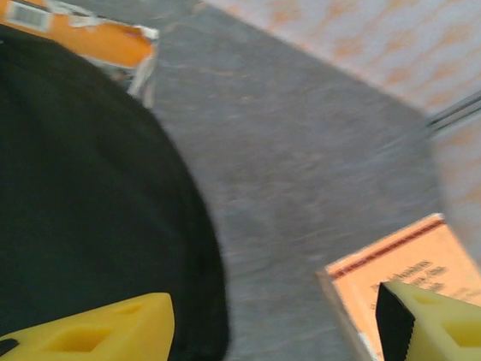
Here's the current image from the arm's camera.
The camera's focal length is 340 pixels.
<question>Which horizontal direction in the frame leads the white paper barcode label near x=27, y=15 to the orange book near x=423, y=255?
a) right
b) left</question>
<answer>a)</answer>
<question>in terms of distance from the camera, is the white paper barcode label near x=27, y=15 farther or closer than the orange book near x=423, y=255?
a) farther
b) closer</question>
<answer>a)</answer>
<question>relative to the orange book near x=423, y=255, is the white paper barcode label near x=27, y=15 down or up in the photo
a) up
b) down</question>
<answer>a)</answer>
